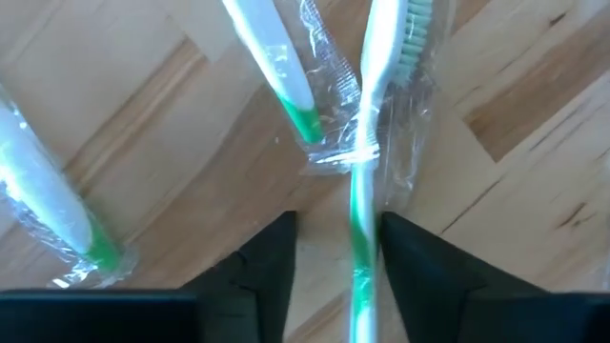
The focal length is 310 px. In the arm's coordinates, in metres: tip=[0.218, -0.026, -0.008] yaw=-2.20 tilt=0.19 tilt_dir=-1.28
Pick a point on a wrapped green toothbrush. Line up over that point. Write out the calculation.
Wrapped green toothbrush: pixel (367, 171)
Where the gripper would land: (335, 227)
Error right in the picture ≈ 0.007 m
Error up in the picture ≈ 0.023 m
Picture right, in the arm's axes = (cos(yaw), sin(yaw)) = (cos(-2.20), sin(-2.20)) = (-0.589, -0.808)
Picture up, in the arm's axes = (-sin(yaw), cos(yaw)) = (0.808, -0.589)
Move = error right × picture right + error up × picture up = 0.007 × (-0.589, -0.808) + 0.023 × (0.808, -0.589) = (0.014, -0.019) m
Goal = tip + move = (0.218, -0.026) + (0.014, -0.019) = (0.232, -0.045) m
Length of the move = √(0.014² + (-0.019)²) = 0.024 m
Lined up before the move (within 0.02 m)? 0.024 ≥ 0.02, so no
